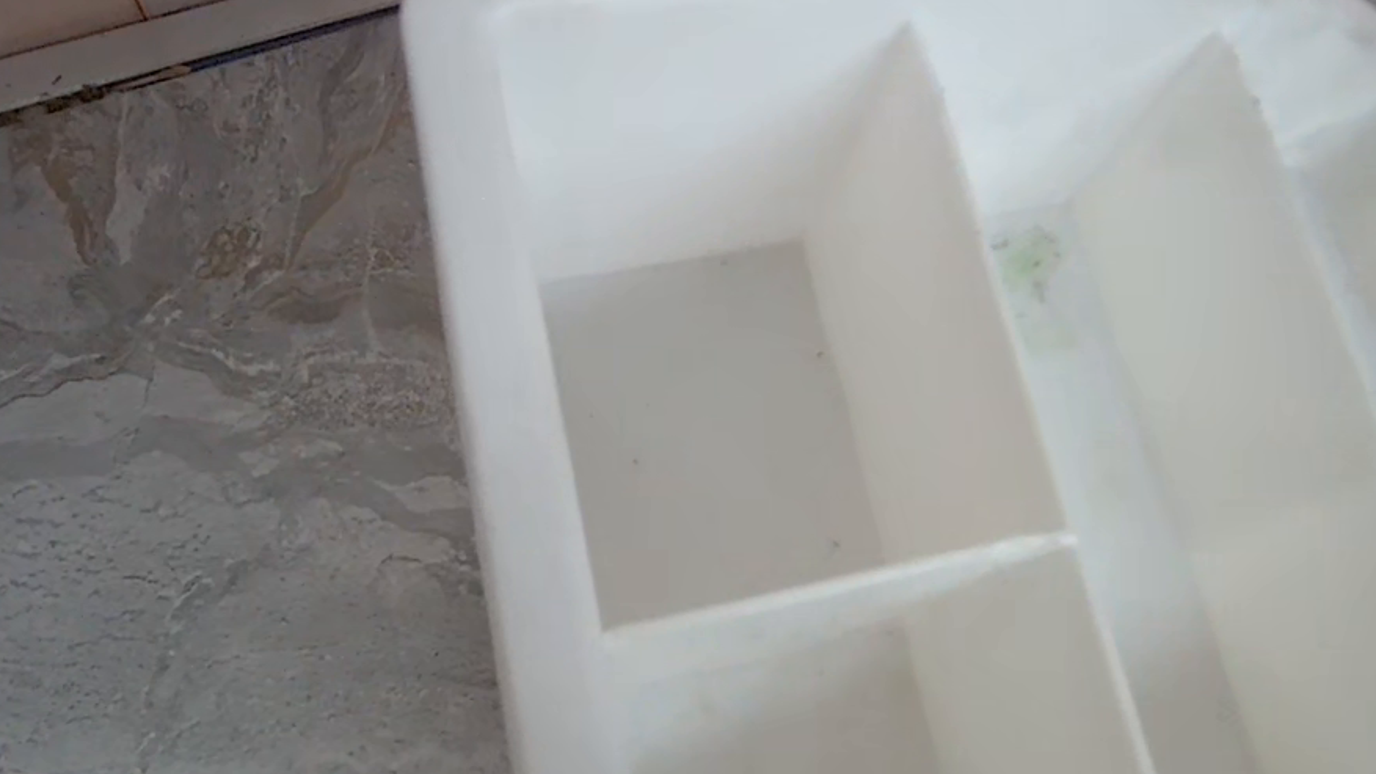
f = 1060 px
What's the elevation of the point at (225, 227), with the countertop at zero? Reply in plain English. Its height is 0.0 cm.
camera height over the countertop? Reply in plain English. It's 35.9 cm up.
